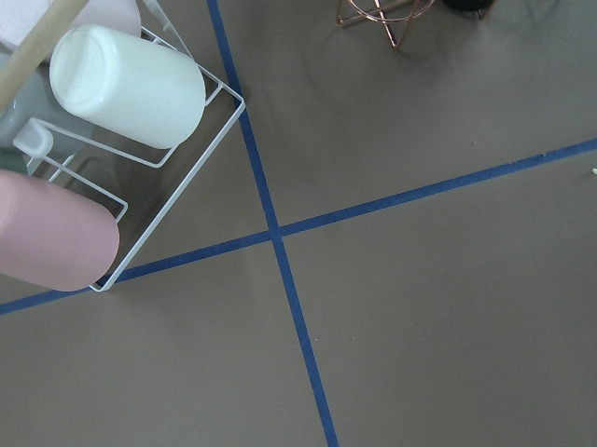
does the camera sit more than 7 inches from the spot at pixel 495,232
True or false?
True
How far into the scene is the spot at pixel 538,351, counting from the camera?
It's 15.9 inches away.
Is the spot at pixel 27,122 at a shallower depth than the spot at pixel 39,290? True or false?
True
